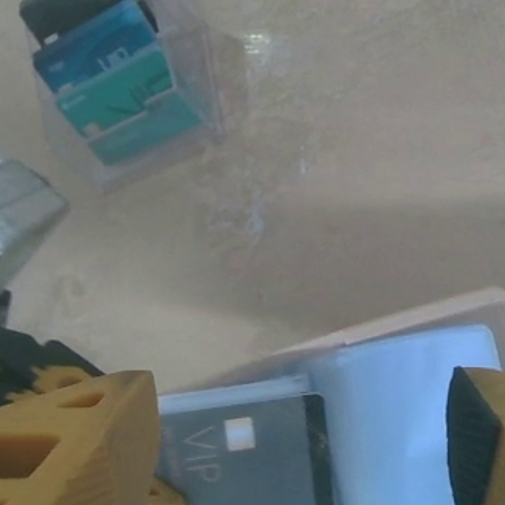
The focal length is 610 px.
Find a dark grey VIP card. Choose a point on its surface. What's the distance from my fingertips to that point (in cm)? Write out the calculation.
Where the fingertips would meet: pixel (306, 397), depth ≈ 9.4 cm
Dark grey VIP card: pixel (248, 463), depth ≈ 19.1 cm
Forward = object depth - fingertip depth = 19.1 - 9.4 = 9.7 cm
Right of the fingertips ≈ -1.7 cm
Down from the fingertips ≈ 5.6 cm
Distance = sqrt(forward^2 + right^2 + down^2) = sqrt(9.7^2 + (-1.7)^2 + 5.6^2) = 11.3 cm
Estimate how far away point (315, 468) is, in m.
0.192
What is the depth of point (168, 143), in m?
0.399
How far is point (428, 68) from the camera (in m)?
0.340
